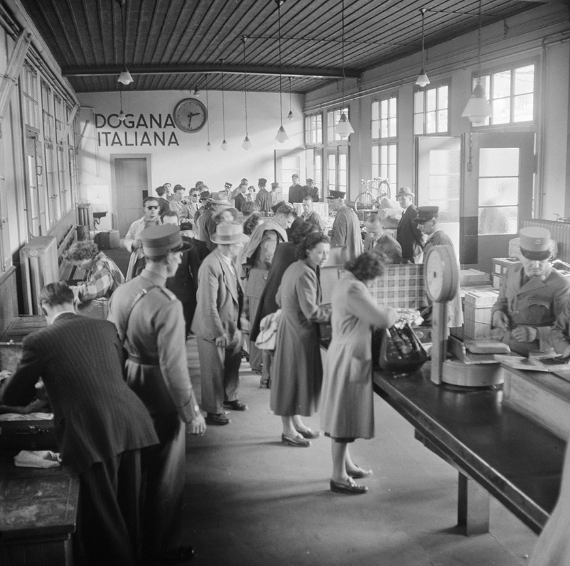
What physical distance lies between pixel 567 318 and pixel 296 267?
1.76 metres

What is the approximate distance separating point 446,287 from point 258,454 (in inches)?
85.6

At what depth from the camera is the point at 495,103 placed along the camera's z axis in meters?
9.59

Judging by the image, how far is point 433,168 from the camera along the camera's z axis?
8922mm

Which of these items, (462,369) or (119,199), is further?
(119,199)

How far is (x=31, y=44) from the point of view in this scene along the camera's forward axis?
8070 mm

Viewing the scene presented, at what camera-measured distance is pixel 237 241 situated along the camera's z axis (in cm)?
501

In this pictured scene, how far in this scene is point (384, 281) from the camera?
15.9 feet

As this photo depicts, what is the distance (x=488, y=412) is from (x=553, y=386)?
33 centimetres

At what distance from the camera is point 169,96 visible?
18.2 metres

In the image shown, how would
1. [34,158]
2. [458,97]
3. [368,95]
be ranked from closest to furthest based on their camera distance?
[34,158] < [458,97] < [368,95]

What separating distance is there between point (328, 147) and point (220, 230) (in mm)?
12615

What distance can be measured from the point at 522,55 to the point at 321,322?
6.02m

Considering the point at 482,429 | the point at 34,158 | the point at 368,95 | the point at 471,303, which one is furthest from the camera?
the point at 368,95

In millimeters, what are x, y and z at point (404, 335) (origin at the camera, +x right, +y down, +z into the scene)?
(647, 283, 3621)

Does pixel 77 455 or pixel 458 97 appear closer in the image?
pixel 77 455

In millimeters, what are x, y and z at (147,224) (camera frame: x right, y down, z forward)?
(-1426, -602, 6918)

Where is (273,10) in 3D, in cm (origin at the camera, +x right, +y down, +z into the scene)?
(-15, -354, 870)

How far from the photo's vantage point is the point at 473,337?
7.19m

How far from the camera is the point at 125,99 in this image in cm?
1802

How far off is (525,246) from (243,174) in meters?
15.1

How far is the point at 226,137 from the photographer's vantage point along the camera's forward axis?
18688 millimetres

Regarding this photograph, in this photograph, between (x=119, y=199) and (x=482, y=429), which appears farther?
(x=119, y=199)
